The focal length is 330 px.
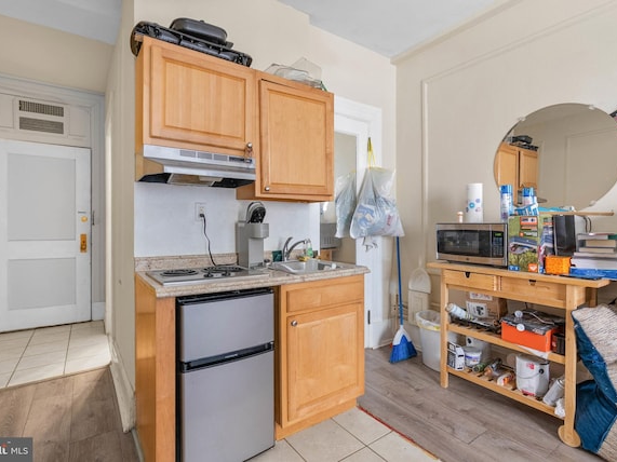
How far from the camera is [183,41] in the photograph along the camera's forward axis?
1676 millimetres

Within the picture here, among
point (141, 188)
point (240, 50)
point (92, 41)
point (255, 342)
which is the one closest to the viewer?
point (255, 342)

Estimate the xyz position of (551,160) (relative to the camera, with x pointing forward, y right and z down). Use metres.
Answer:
(2.25, 1.66, -0.48)

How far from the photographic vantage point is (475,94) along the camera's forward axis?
266 centimetres

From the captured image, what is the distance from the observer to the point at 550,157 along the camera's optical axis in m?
2.26

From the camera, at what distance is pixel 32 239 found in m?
3.60

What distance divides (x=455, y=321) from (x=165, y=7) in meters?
2.87

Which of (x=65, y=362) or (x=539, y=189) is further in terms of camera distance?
(x=65, y=362)

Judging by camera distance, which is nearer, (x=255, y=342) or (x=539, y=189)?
(x=255, y=342)

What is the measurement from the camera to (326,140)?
2.23m

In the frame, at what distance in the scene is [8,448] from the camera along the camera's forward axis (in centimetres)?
165

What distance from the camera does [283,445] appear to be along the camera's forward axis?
1.75 metres

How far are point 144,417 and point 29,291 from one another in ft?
10.0

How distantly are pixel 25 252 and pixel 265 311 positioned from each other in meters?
3.53

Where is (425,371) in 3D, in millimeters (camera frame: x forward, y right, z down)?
(2622, 933, 1129)

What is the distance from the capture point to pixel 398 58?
3.20 metres

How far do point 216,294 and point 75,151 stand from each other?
3.49 meters

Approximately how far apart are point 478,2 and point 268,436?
3.23 m

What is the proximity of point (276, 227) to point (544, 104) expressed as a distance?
2062 mm

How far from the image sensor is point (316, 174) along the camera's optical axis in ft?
7.21

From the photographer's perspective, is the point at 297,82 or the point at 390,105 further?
the point at 390,105

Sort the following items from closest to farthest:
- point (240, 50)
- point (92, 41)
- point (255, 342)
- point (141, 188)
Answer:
point (255, 342) → point (141, 188) → point (240, 50) → point (92, 41)

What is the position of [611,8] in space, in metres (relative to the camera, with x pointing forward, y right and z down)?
(1.98, 1.81, -1.33)
